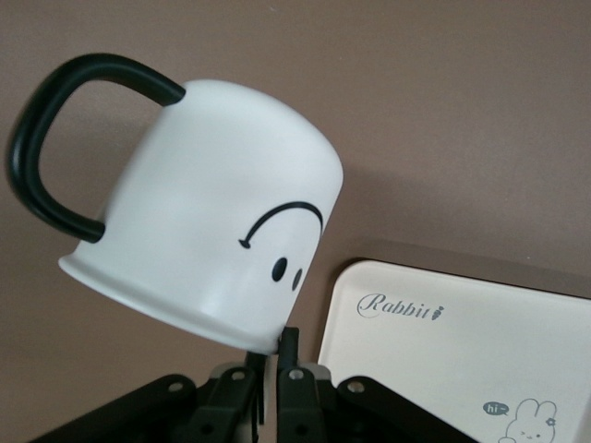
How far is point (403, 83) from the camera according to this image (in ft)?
1.064

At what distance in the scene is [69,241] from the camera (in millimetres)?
351

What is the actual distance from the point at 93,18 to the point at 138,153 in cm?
28.3

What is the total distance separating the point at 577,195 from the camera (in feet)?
1.119

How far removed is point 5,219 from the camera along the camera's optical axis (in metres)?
0.349

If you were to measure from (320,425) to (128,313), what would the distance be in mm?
334

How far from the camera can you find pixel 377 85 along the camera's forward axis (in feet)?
1.066

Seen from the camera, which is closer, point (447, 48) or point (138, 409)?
point (138, 409)

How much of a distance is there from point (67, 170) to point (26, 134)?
29.3 centimetres

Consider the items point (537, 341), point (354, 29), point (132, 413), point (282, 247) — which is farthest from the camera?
point (537, 341)

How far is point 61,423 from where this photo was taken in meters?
0.388

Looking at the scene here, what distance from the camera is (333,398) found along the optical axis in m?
0.112

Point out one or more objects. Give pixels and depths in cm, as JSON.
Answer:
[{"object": "tray", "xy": [462, 351], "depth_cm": 36.9}, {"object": "cup", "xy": [208, 226], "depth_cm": 11.2}]

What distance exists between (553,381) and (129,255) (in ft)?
1.458

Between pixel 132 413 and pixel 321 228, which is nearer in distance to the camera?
pixel 132 413

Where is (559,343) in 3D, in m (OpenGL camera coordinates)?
(0.269, -0.122, -0.366)

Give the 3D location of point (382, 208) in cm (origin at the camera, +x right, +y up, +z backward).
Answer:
(8.1, 1.7, -34.5)

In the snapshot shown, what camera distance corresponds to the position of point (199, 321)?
4.36 inches
